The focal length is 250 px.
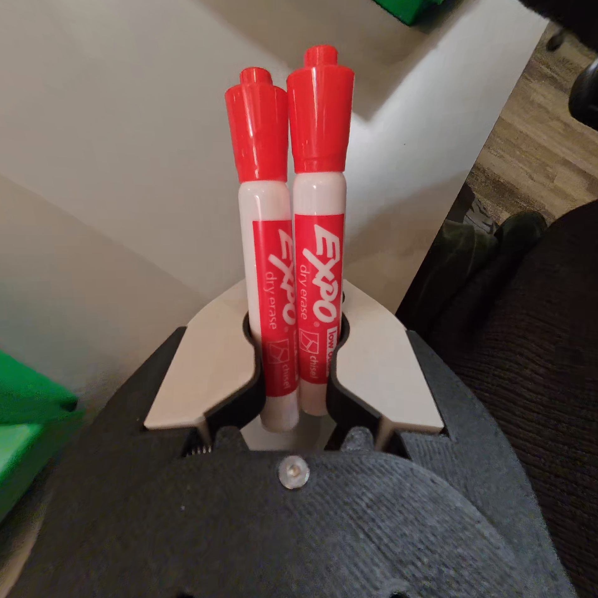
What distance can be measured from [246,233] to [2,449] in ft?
0.415

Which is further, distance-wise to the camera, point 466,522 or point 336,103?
point 336,103

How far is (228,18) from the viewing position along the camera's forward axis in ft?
0.762

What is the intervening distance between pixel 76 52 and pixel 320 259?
287 millimetres

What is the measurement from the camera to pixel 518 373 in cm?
16.0

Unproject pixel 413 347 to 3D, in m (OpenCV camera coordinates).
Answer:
(0.038, 0.016, 0.085)

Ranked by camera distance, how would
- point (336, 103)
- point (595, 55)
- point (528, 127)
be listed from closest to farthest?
1. point (336, 103)
2. point (528, 127)
3. point (595, 55)

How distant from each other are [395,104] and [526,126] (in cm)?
168.3

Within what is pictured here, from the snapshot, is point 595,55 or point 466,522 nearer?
point 466,522

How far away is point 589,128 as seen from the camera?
1376 mm

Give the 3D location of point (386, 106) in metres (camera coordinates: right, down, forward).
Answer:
(0.082, -0.180, 0.236)

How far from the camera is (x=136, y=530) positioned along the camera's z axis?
0.139ft

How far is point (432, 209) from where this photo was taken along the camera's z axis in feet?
0.710

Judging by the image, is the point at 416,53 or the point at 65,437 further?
the point at 416,53

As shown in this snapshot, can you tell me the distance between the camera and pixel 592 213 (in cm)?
19.9

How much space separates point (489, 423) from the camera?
0.063 meters

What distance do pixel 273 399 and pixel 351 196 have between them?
17.4 centimetres

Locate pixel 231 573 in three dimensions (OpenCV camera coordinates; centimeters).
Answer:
(-1.0, 4.1, 3.8)

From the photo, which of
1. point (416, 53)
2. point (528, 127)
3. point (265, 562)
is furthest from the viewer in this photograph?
point (528, 127)

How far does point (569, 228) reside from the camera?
7.98 inches

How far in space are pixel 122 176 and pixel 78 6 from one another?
0.169 metres

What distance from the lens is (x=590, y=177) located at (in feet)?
4.260

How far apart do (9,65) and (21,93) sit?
0.027 meters
